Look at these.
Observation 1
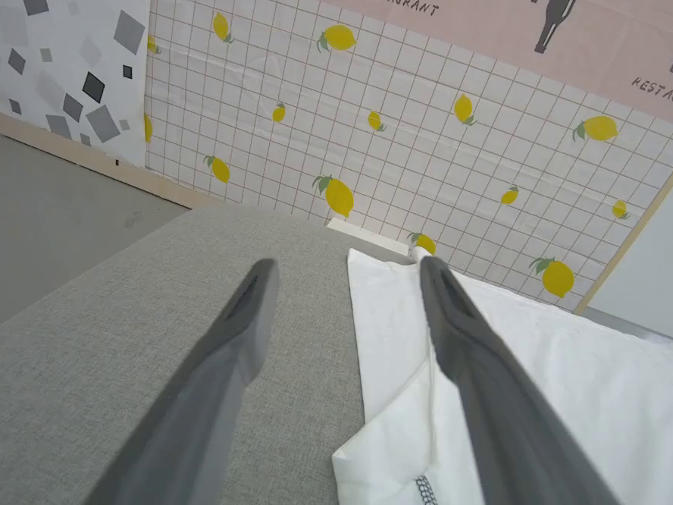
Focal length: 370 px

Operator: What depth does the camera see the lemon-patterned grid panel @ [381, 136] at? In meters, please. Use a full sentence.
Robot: The lemon-patterned grid panel @ [381, 136] is at a depth of 0.880 metres.
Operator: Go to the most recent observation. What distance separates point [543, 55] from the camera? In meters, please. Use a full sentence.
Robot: The z-distance from the camera to point [543, 55] is 0.737 metres.
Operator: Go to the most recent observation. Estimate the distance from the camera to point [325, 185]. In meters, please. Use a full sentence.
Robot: Point [325, 185] has a depth from the camera of 0.969 metres.
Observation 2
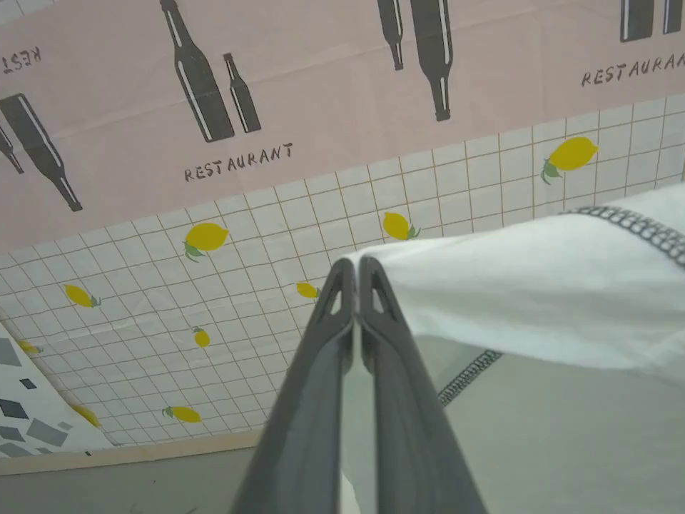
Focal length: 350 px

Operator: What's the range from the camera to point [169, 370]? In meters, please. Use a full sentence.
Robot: Looking through the camera, point [169, 370] is about 0.729 metres away.
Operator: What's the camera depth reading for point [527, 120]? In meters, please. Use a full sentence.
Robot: The distance between the lens and point [527, 120] is 0.496 metres.
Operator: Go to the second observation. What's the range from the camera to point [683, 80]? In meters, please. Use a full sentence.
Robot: Point [683, 80] has a depth from the camera of 0.465 metres.
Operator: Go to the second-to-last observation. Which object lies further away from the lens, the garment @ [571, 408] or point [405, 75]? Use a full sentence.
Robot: Seen from the camera, of the garment @ [571, 408] and point [405, 75] the further one is point [405, 75].
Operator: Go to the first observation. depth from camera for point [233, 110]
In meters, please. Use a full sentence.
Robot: Point [233, 110] appears at a camera distance of 0.935 metres.
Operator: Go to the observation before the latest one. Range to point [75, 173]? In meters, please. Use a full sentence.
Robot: The camera depth at point [75, 173] is 1.104 metres.
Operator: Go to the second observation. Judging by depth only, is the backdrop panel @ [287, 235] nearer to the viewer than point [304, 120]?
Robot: No
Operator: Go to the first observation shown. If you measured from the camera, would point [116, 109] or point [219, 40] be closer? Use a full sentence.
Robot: Looking at point [116, 109] and point [219, 40], the camera sits closer to point [219, 40].
